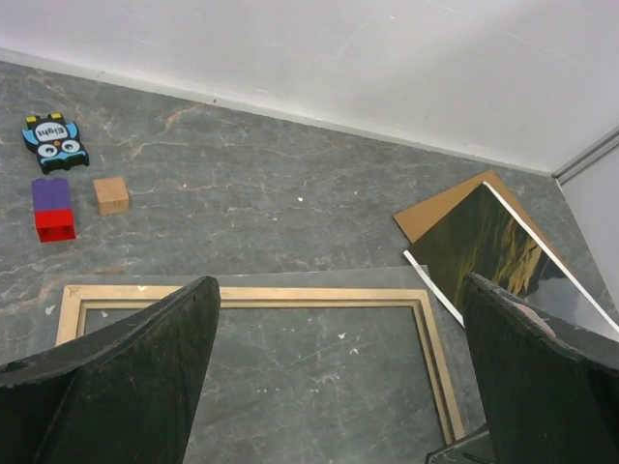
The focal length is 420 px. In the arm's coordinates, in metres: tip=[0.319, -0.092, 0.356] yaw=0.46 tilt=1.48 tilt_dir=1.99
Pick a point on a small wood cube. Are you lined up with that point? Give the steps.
Small wood cube: at (110, 188)
Spot straight below the gripper: (201, 431)
Error right in the picture ≈ -0.144 m
Error up in the picture ≈ 0.234 m
Picture right, in the arm's axes = (cos(yaw), sin(yaw)) = (cos(0.46), sin(0.46)) = (0.896, 0.444)
Picture up, in the arm's axes = (-sin(yaw), cos(yaw)) = (-0.444, 0.896)
Move = error right * picture right + error up * picture up = -0.144 * (0.896, 0.444) + 0.234 * (-0.444, 0.896) = (-0.233, 0.146) m
New position = tip + move = (0.319, -0.092) + (-0.233, 0.146) = (0.086, 0.054) m
Distance to move = sqrt((-0.233)^2 + 0.146^2) = 0.275 m
Lined up (within 0.02 m)? 0.275 >= 0.02, so no
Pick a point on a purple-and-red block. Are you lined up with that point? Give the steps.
Purple-and-red block: at (51, 188)
Spot straight below the gripper: (201, 431)
Error right in the picture ≈ -0.194 m
Error up in the picture ≈ 0.214 m
Picture right, in the arm's axes = (cos(yaw), sin(yaw)) = (cos(0.46), sin(0.46)) = (0.896, 0.444)
Picture up, in the arm's axes = (-sin(yaw), cos(yaw)) = (-0.444, 0.896)
Move = error right * picture right + error up * picture up = -0.194 * (0.896, 0.444) + 0.214 * (-0.444, 0.896) = (-0.269, 0.106) m
New position = tip + move = (0.319, -0.092) + (-0.269, 0.106) = (0.050, 0.014) m
Distance to move = sqrt((-0.269)^2 + 0.106^2) = 0.289 m
Lined up (within 0.02 m)? 0.289 >= 0.02, so no
